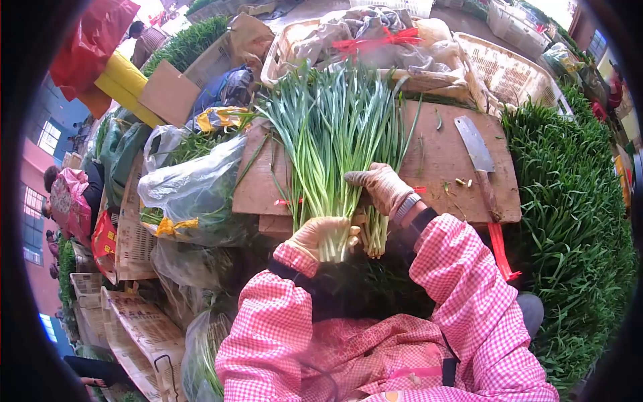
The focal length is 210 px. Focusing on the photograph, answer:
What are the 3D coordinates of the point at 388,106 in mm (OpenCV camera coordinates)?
(133, -236, 465)

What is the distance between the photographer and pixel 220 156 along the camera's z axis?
1.443 ft

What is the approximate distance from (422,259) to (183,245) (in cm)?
84.2

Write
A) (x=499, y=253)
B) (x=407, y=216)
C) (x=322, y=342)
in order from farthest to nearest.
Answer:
(x=499, y=253), (x=322, y=342), (x=407, y=216)

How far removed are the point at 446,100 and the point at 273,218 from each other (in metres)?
0.579

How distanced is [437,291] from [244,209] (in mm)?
443

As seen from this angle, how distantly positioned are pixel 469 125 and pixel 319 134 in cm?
40.9

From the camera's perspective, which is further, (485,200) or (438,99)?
(438,99)

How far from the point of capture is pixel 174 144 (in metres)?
0.547

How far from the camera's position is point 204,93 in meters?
0.631

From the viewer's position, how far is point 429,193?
0.418 m

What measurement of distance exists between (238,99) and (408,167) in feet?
2.056

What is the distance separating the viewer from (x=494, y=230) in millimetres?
389

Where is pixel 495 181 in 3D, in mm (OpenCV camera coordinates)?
(404, -51, 402)

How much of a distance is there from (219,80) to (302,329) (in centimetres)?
87.9

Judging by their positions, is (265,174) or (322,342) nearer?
(322,342)

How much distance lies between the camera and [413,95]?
1.637 feet

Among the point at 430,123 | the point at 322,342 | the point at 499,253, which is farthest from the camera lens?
the point at 430,123

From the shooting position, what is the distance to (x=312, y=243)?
1.049 feet

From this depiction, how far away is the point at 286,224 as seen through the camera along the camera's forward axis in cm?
46.2

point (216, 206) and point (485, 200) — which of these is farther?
point (216, 206)

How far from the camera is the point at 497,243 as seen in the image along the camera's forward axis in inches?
14.98

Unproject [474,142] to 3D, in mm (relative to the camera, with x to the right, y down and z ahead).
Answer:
(368, -155, 436)
